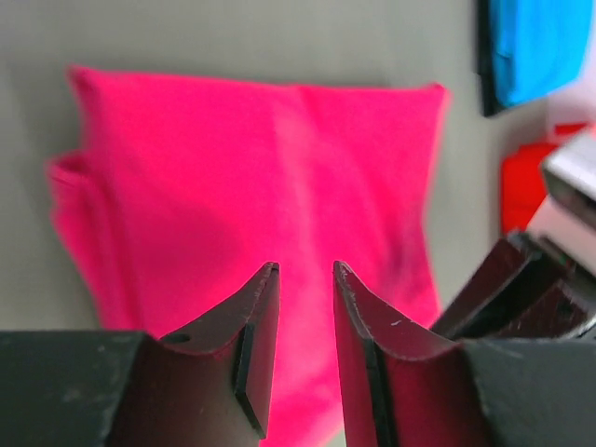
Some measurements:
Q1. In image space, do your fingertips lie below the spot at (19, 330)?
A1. No.

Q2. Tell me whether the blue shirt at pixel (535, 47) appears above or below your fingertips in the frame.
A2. The blue shirt at pixel (535, 47) appears above the fingertips in the frame.

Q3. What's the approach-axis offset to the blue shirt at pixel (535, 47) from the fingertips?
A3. 309 millimetres forward.

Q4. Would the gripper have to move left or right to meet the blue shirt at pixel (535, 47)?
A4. Right, no doubt.

